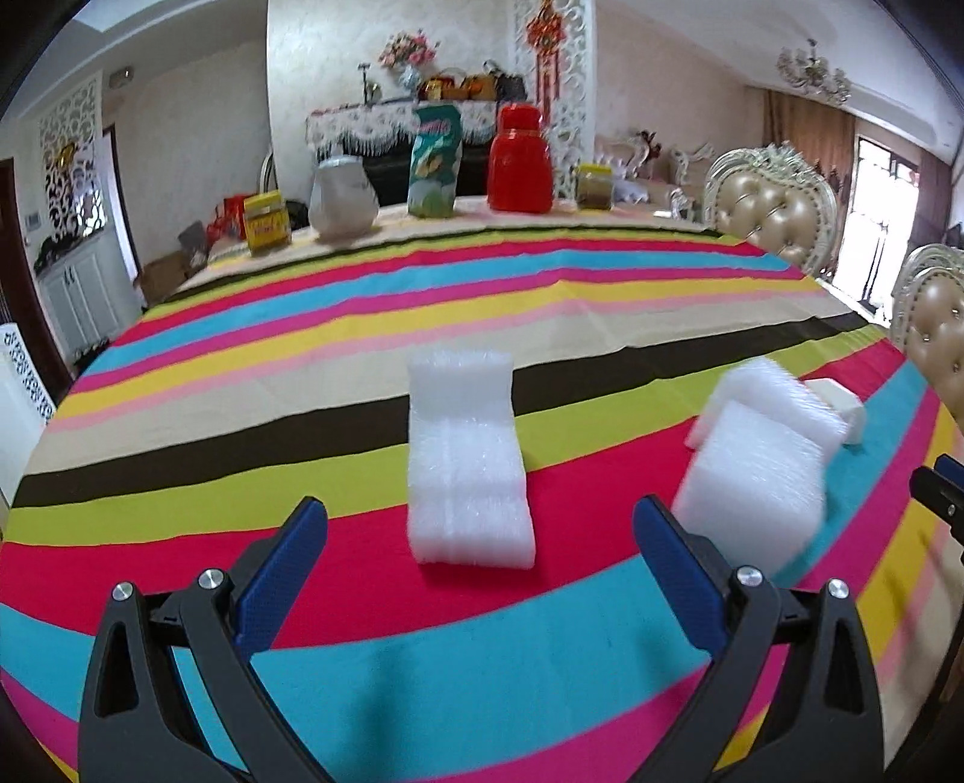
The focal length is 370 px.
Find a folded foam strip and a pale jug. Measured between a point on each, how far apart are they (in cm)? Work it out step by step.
Folded foam strip: at (470, 458), depth: about 16.1 cm
Pale jug: at (342, 196), depth: about 51.0 cm
Offset in the image plane: about 41.6 cm
Depth offset = 51.0 - 16.1 = 34.9 cm
Straight-line distance = sqrt(offset in the image plane^2 + depth offset^2) = sqrt(41.6^2 + 34.9^2) = 54.3 cm
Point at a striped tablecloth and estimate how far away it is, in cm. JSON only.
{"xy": [362, 681], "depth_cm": 10.9}
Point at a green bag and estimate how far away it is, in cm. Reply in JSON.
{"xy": [435, 163], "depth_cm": 59.0}
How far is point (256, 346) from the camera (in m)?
0.303
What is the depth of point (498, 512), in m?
0.145
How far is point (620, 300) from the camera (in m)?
0.365
